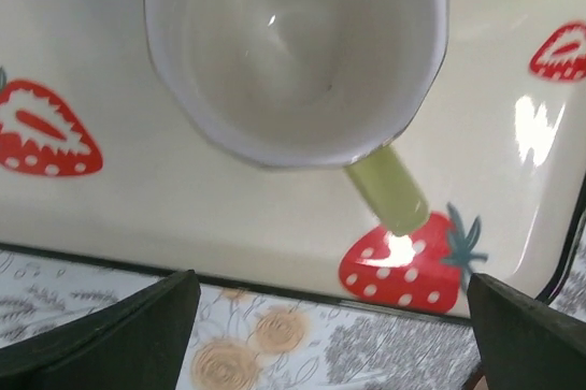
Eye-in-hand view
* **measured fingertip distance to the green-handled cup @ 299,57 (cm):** 13.5
